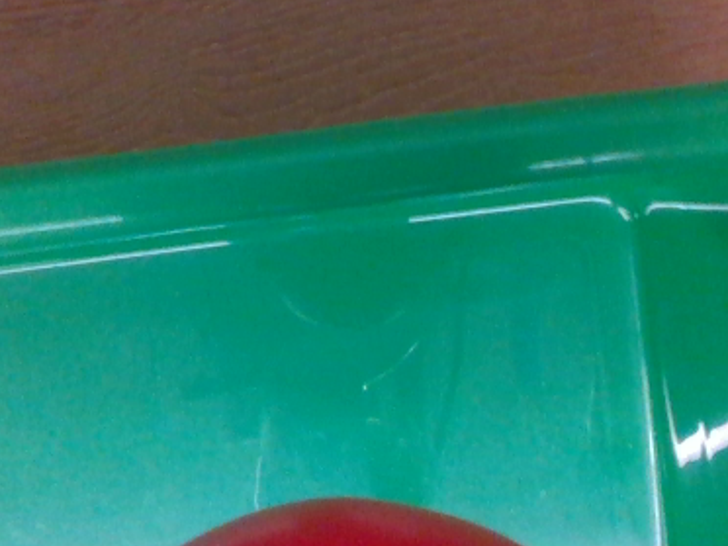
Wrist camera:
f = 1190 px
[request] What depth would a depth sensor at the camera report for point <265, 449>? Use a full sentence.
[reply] In camera coordinates, point <265, 449> has a depth of 33.5 cm.
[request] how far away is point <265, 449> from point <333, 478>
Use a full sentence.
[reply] The estimated distance from point <265, 449> to point <333, 478> is 2.1 cm.
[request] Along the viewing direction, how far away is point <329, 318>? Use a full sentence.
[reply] From the lens, point <329, 318> is about 32.8 cm away.
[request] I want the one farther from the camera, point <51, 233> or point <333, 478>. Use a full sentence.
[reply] Between point <51, 233> and point <333, 478>, the greater distance from the camera belongs to point <333, 478>.
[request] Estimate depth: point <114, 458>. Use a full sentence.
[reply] The camera sees point <114, 458> at a depth of 33.5 cm.
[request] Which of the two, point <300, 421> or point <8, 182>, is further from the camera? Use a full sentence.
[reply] As for point <300, 421> and point <8, 182>, the farther away is point <300, 421>.
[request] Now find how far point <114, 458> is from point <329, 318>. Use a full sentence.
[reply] As the crow flies, point <329, 318> to point <114, 458> is 7.2 cm.
